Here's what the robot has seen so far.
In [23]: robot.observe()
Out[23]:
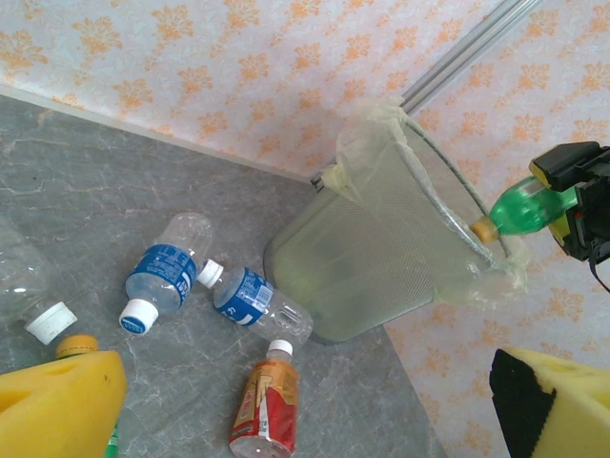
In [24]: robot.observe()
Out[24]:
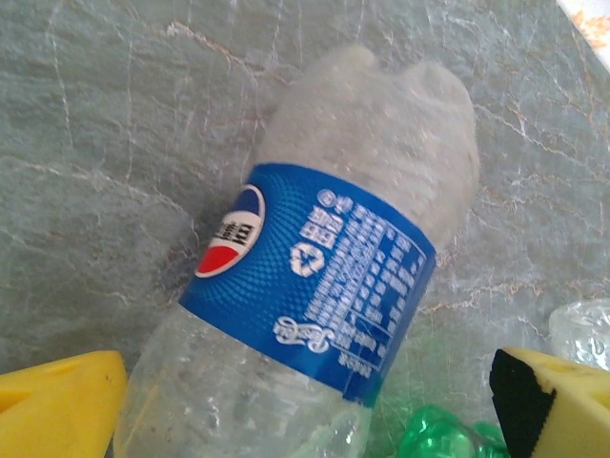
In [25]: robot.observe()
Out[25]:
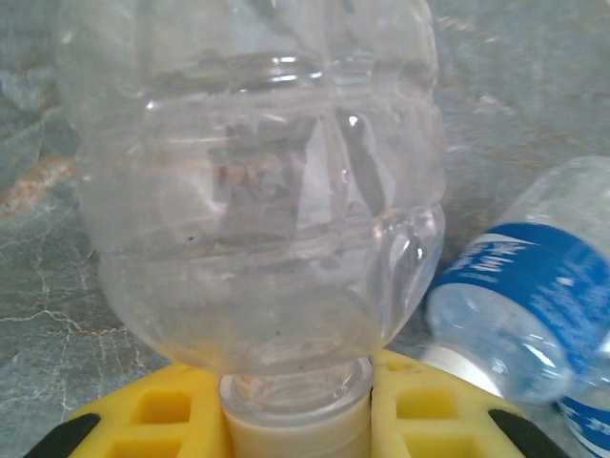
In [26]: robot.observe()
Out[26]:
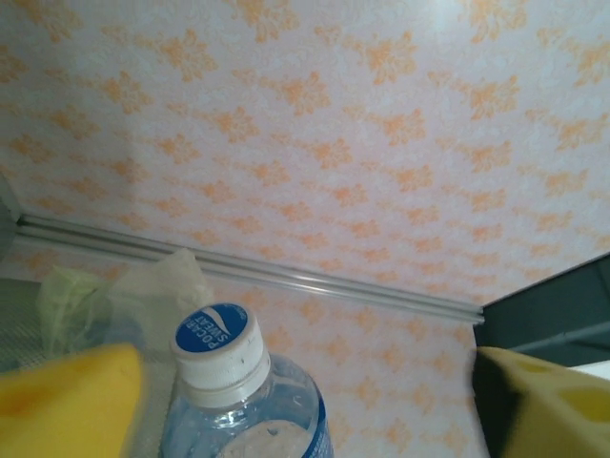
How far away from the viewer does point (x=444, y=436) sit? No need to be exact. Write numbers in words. Seventy-four centimetres.
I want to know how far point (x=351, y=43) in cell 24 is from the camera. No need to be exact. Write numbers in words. Sixteen centimetres.
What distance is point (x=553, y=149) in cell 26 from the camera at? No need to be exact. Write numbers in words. Forty-five centimetres.
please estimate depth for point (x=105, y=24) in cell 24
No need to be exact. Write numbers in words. Eleven centimetres.
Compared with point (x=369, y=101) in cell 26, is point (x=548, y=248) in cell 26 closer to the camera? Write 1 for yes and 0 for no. 0
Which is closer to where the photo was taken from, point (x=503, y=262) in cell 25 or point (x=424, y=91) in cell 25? Point (x=503, y=262) in cell 25.
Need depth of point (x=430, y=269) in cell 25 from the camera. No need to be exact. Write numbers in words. Eighteen centimetres.
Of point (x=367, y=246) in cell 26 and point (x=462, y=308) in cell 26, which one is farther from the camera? Point (x=462, y=308) in cell 26.
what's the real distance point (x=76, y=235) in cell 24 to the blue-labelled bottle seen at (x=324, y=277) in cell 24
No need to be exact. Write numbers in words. Seven centimetres.
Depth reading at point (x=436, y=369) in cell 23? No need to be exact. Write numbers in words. Seventy-three centimetres.
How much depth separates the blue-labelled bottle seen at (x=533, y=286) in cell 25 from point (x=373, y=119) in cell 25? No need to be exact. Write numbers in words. Four centimetres.
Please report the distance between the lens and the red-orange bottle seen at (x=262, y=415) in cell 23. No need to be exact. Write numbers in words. Thirty-seven centimetres.
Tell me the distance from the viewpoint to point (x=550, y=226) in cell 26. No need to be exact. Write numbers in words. Fifty-eight centimetres.
